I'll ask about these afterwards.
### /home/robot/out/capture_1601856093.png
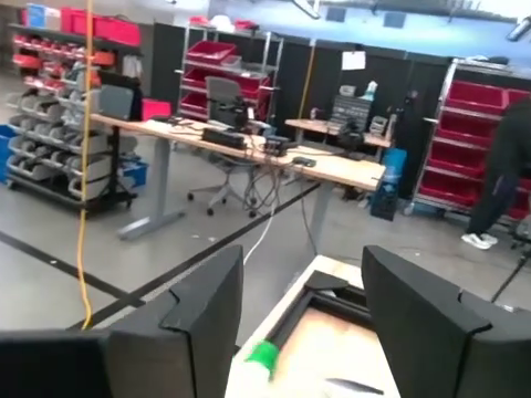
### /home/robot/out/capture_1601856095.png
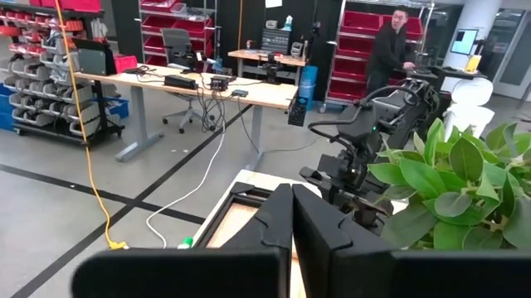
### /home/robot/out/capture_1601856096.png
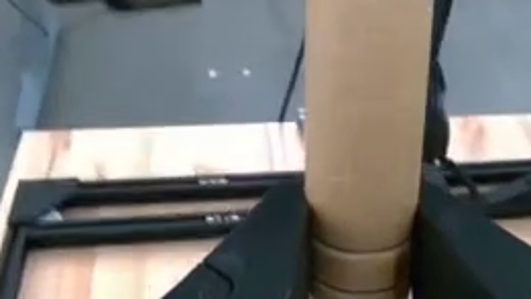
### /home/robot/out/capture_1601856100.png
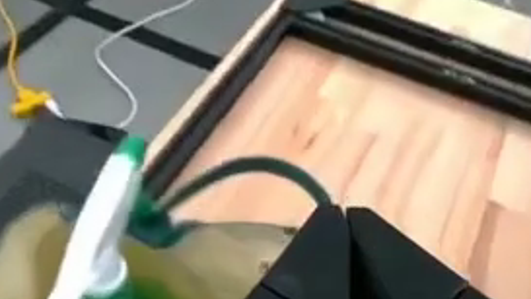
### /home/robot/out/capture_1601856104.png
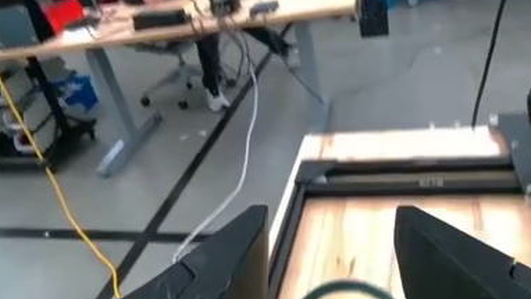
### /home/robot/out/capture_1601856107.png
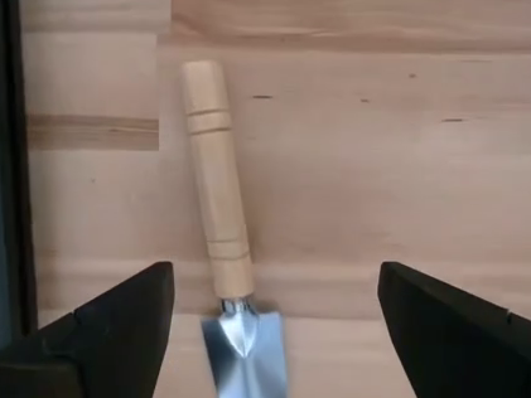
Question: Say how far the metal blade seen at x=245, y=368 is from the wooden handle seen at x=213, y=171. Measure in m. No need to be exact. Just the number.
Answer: 0.1

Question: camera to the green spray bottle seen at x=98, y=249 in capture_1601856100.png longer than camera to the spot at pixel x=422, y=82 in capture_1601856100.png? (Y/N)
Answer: N.

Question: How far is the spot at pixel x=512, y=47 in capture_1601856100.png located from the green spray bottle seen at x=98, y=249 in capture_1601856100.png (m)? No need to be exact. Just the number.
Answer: 0.5

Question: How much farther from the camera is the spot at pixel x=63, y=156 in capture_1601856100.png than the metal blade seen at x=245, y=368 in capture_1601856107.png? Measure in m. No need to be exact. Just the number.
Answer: 0.6

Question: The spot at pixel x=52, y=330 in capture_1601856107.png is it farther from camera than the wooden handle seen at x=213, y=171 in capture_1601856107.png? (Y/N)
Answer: N.

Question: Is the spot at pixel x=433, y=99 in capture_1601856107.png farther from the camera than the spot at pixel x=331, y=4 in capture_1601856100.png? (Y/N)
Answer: N.

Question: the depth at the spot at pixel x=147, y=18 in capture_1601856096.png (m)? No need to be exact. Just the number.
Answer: 2.8

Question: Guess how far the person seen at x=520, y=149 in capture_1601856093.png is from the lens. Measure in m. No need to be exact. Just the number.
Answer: 3.2

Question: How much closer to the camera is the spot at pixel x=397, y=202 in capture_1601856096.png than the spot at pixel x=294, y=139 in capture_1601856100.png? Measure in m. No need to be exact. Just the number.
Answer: 0.5

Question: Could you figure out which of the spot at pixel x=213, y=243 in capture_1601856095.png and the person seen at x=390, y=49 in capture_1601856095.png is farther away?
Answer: person seen at x=390, y=49 in capture_1601856095.png

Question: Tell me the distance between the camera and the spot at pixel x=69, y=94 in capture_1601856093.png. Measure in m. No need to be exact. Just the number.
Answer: 2.4

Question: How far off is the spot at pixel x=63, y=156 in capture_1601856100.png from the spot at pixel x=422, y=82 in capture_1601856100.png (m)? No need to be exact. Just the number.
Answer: 0.4

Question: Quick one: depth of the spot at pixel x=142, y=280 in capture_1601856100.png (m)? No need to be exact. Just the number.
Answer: 0.4

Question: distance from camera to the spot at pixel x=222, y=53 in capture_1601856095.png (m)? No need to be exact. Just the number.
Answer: 4.8

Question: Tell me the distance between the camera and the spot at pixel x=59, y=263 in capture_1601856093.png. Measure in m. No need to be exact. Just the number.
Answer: 2.0

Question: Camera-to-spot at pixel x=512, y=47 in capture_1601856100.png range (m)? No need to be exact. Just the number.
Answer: 0.7

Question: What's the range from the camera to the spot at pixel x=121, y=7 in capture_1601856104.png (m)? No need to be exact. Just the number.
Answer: 2.5

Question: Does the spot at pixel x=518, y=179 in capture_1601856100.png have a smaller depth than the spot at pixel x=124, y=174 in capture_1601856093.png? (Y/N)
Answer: Y.

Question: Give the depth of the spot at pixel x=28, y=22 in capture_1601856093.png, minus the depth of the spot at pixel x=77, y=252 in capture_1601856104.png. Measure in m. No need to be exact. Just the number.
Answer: 0.4

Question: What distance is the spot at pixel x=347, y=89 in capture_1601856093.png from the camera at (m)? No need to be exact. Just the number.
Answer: 4.5

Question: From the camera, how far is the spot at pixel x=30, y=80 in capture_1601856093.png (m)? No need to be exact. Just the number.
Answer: 2.6

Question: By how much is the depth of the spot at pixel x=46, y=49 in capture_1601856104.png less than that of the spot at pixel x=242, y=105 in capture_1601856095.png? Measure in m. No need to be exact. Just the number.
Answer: 1.8

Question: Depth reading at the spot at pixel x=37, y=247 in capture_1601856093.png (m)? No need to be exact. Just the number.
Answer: 2.1

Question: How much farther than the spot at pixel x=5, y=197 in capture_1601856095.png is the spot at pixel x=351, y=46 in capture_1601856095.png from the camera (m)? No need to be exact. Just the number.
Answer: 2.2

